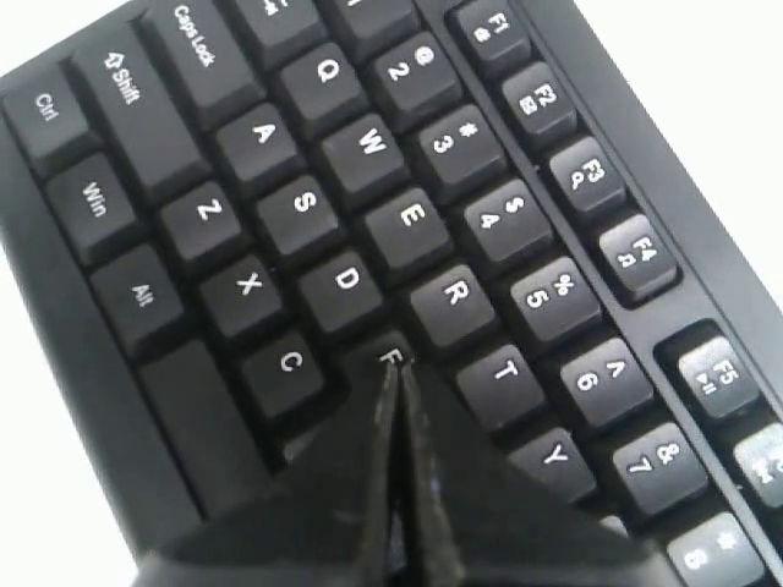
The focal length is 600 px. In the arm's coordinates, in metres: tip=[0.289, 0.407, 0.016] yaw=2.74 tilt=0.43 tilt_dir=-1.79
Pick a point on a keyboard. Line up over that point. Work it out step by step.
Keyboard: pixel (267, 198)
Going straight down, the gripper lands at: (400, 433)
Offset right in the picture ≈ -0.031 m
Offset up in the picture ≈ 0.049 m
Picture right, in the arm's axes = (cos(yaw), sin(yaw)) = (cos(2.74), sin(2.74)) = (-0.920, 0.391)
Picture up, in the arm's axes = (-sin(yaw), cos(yaw)) = (-0.391, -0.920)
Move = offset right * picture right + offset up * picture up = -0.031 * (-0.920, 0.391) + 0.049 * (-0.391, -0.920) = (0.009, -0.057) m
Target = tip + move = (0.289, 0.407) + (0.009, -0.057) = (0.298, 0.350) m
Length of the move = sqrt(0.009^2 + (-0.057)^2) = 0.058 m
Already lined up (within 0.02 m)? 0.058 >= 0.02, so no
